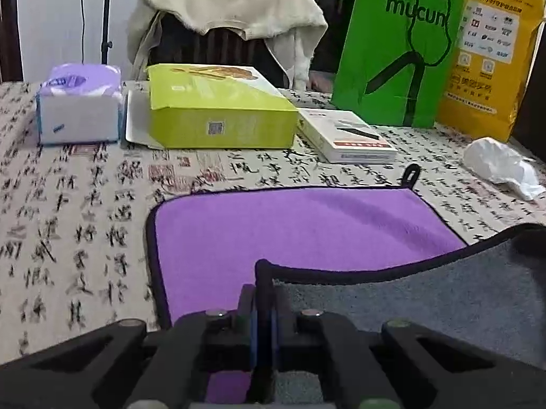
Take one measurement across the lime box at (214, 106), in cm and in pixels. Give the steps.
True size ~ 16.6 cm
Edges: (150, 106), (294, 106)
Apparent size = 294 - 150 = 144 px
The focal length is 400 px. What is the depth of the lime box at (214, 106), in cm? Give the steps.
Distance from the camera = focal length * true size / apparent size = 400 * 16.6 / 144 = 46.1 cm
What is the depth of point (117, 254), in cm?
27.7
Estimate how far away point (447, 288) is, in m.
0.213
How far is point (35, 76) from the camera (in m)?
1.199
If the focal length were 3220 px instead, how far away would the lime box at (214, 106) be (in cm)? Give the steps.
Distance from the camera = focal length * true size / apparent size = 3220 * 16.6 / 144 = 371.2 cm
